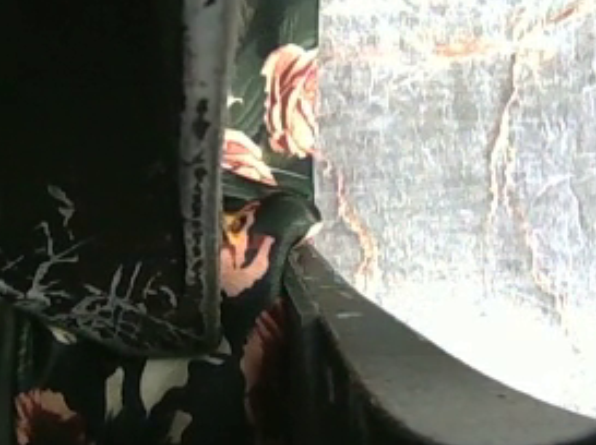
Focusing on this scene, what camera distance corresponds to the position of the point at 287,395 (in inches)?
4.45

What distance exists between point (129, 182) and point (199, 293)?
0.022 metres

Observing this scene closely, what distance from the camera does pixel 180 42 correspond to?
0.183 ft

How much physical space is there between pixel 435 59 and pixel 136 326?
0.269ft

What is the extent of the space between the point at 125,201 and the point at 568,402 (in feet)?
0.379

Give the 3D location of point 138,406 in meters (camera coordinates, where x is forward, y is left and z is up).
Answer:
(0.114, 0.021, -0.024)

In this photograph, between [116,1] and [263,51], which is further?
[263,51]

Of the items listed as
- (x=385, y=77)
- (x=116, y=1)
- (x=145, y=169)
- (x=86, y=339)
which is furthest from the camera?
(x=385, y=77)

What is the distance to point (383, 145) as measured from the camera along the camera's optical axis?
15.7cm

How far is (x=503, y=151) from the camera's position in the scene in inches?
6.31

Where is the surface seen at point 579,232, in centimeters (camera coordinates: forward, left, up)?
(16.5, -5.0, -0.1)

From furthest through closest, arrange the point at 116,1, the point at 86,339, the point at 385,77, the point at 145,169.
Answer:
1. the point at 385,77
2. the point at 86,339
3. the point at 145,169
4. the point at 116,1

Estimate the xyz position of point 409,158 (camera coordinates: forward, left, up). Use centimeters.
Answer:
(15.8, -1.9, 1.2)

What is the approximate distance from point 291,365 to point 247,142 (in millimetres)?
35

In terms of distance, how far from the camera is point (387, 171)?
0.158 metres

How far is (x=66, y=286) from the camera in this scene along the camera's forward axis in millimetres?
91

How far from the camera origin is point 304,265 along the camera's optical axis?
0.123 metres

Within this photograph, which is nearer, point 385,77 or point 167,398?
point 167,398

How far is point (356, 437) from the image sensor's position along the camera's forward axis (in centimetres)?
7.2

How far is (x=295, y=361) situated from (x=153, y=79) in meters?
0.051

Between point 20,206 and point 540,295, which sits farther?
point 540,295

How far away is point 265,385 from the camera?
0.384 feet
